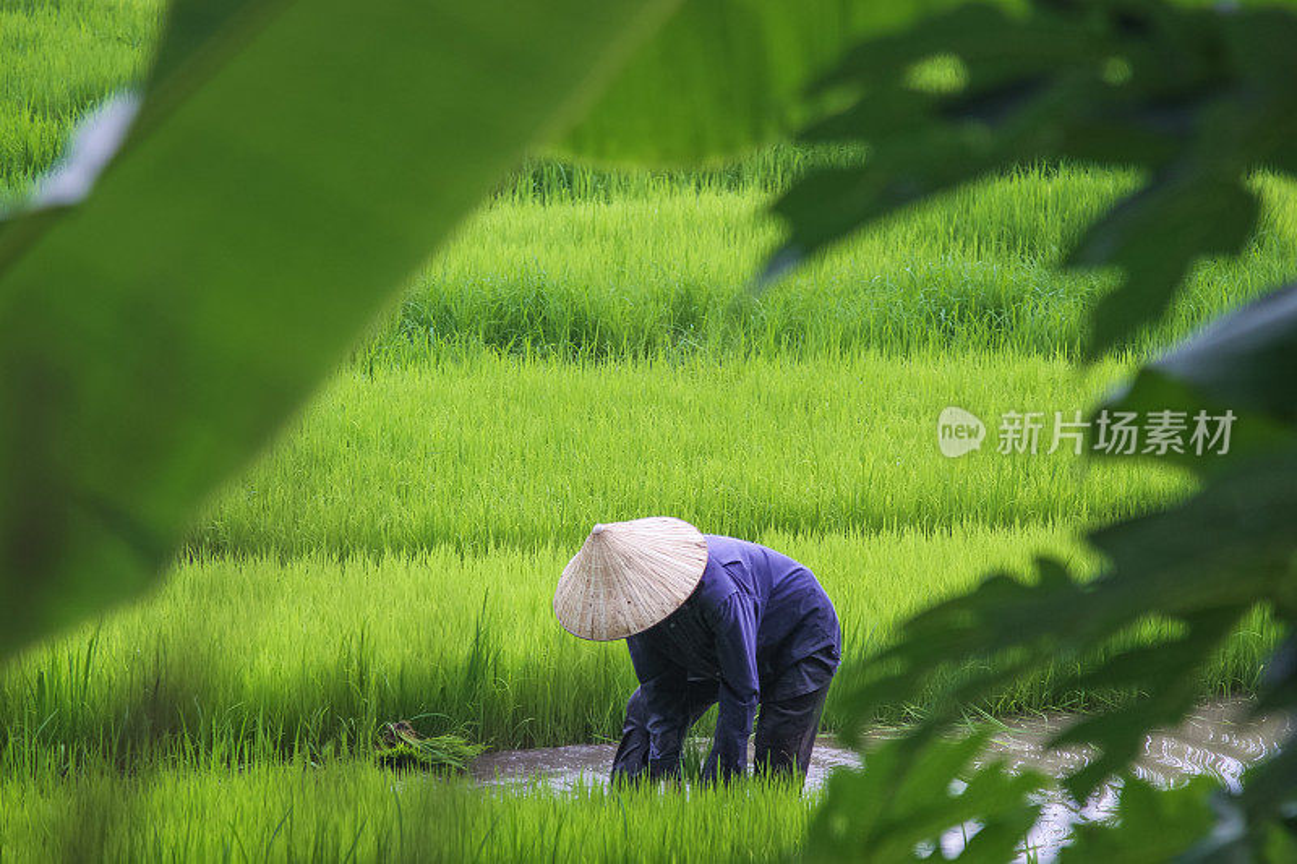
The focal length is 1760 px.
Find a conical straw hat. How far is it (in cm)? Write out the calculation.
Location: (629, 577)
Edges: (558, 620), (701, 535)
Apparent span = sqrt((701 - 558)**2 + (620 - 535)**2) = 166 px
Actual span ~ 46.3 cm
Depth = focal length * actual span / apparent span = 1760 * 46.3 / 166 = 490.9 cm
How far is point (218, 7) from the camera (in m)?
2.228
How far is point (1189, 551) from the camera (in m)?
2.171
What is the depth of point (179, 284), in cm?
221.6
